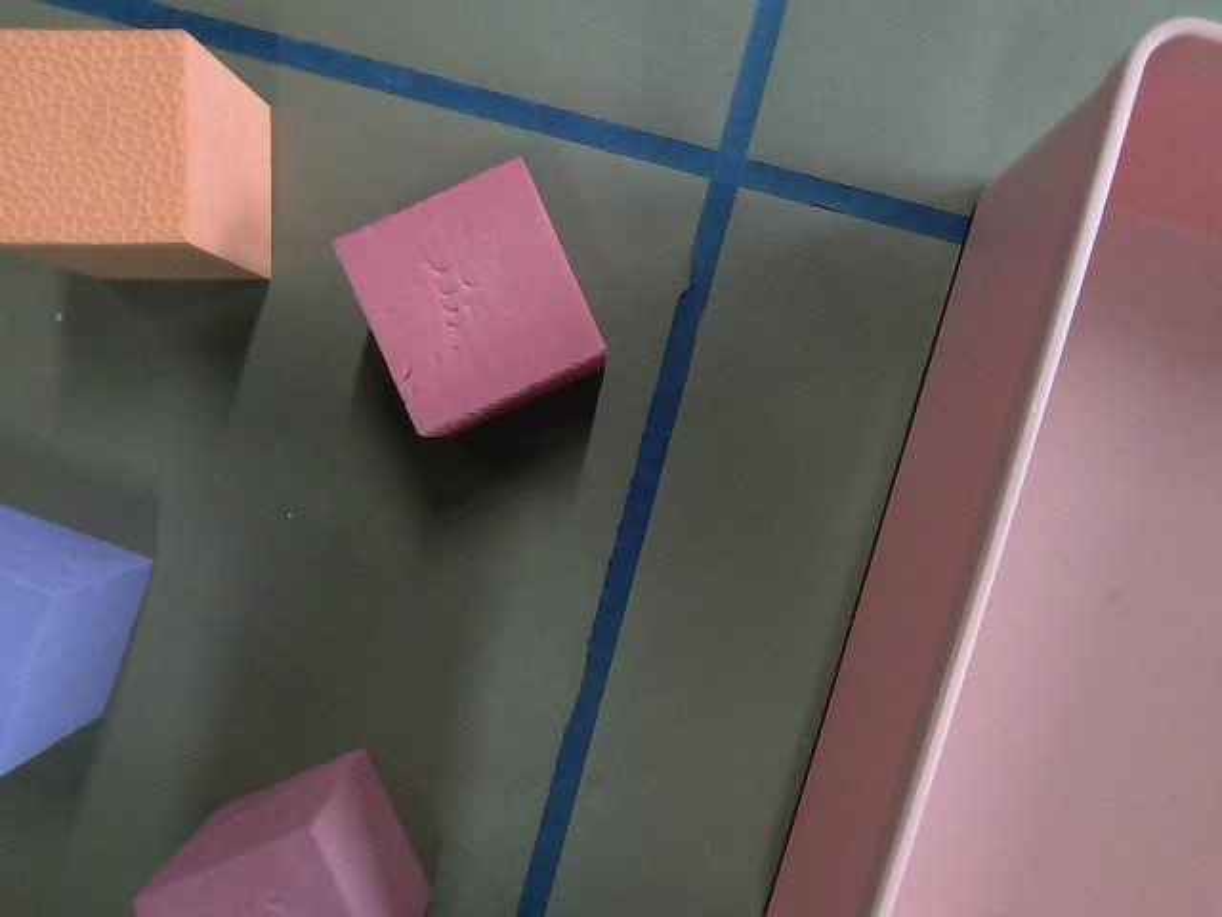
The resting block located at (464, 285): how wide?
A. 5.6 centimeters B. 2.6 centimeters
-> A
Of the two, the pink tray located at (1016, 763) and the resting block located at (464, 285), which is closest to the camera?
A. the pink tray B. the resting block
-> B
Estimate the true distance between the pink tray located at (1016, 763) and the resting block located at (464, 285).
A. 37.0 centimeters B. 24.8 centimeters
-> B
